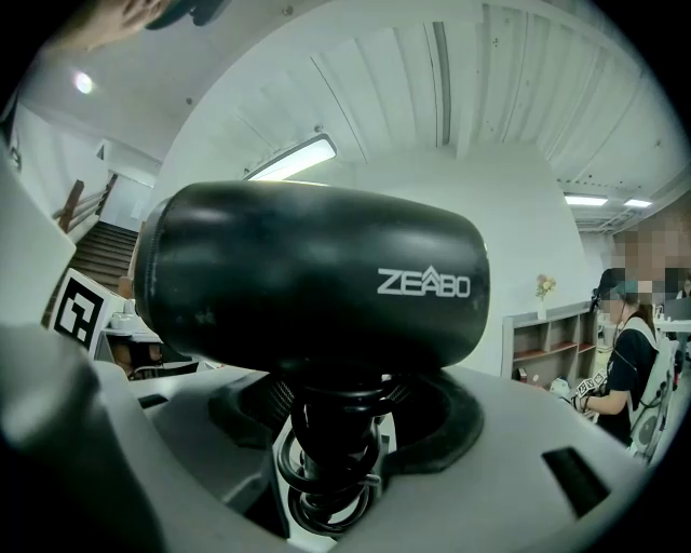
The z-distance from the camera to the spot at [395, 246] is 6.2 centimetres.
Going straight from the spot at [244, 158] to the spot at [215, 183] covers 185.0 centimetres.
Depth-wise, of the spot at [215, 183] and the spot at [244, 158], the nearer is the spot at [215, 183].
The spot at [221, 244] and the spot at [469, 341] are 12.0 centimetres apart.
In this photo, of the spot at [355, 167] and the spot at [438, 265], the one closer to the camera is the spot at [438, 265].
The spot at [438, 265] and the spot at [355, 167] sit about 182.9 centimetres from each other.
